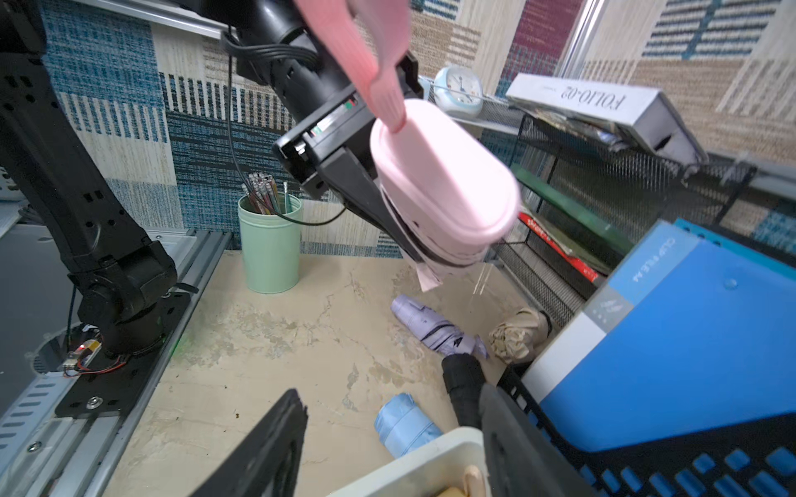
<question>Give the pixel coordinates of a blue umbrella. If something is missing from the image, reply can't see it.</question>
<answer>404,426</answer>
